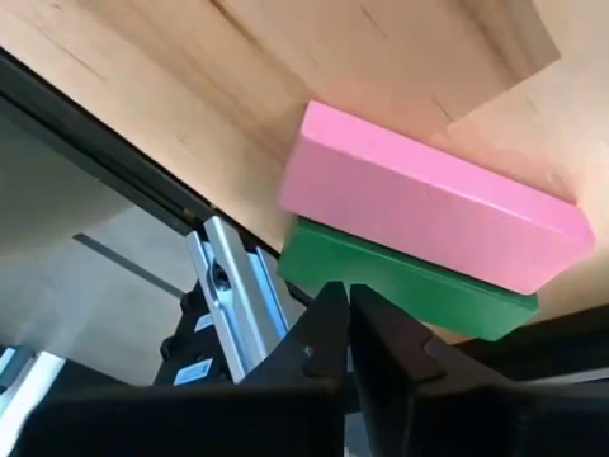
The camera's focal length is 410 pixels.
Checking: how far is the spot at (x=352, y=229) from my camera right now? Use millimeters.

113 millimeters, roughly.

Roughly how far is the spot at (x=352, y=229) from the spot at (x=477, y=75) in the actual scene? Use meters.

About 0.048 meters.

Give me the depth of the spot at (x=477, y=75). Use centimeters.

Looks like 9.1 centimeters.

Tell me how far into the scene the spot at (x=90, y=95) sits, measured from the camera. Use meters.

Depth: 0.112 meters.

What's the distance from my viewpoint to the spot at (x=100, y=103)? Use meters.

The spot at (x=100, y=103) sits about 0.114 meters away.

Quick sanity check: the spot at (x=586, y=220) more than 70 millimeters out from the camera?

yes

